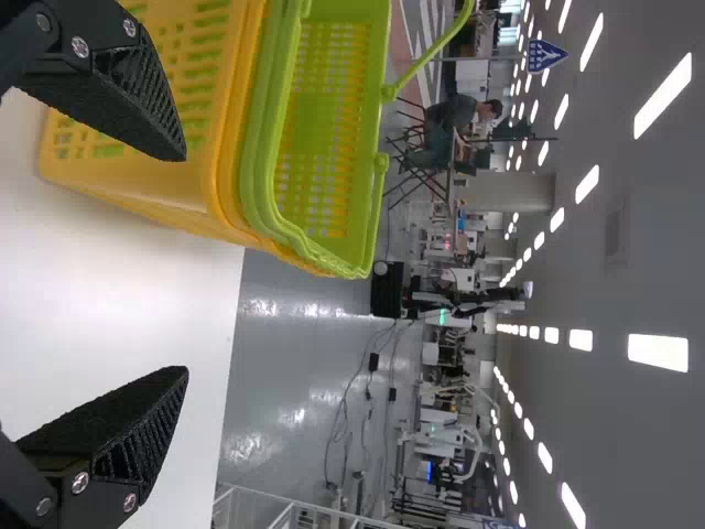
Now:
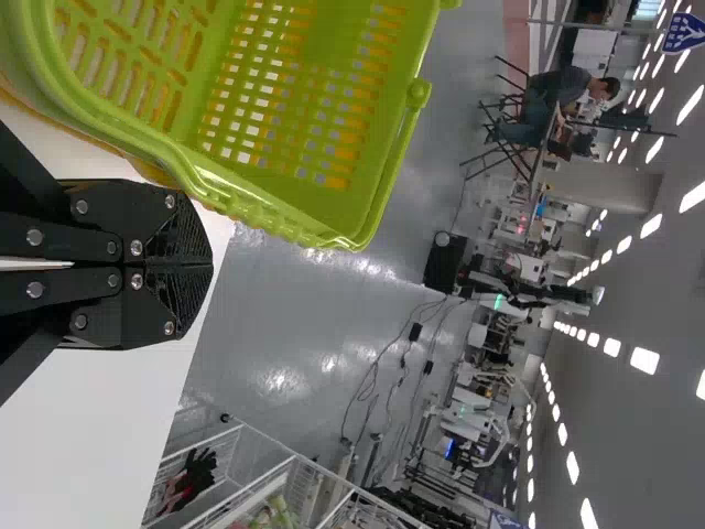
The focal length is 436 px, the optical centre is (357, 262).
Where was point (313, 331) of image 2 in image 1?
[280, 380]
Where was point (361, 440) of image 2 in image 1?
[345, 481]
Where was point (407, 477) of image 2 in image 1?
[395, 511]
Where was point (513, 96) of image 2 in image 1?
[415, 127]
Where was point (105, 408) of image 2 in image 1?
[172, 454]
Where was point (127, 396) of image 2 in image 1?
[185, 441]
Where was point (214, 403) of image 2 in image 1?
hidden
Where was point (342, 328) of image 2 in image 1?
[306, 373]
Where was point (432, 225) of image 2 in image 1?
hidden
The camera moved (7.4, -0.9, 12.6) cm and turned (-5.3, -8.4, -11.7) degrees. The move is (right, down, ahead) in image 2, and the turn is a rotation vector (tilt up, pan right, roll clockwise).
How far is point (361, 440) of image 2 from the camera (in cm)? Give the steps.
Same point in image 1: (345, 481)
Lens distortion: small
Corrected for the turn = (345, 481) rotated by (5.3, 8.4, 11.7) degrees = (369, 432)
Parallax in x = 369 - 361 = 8 px, too small to triangulate
Estimated depth ≈ 411.9 cm
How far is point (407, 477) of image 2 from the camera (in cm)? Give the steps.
Same point in image 1: (395, 511)
Lens distortion: small
Corrected for the turn = (395, 511) rotated by (5.3, 8.4, 11.7) degrees = (411, 472)
Parallax in y = 472 - 477 = -5 px, too small to triangulate
Estimated depth ≈ 705.8 cm
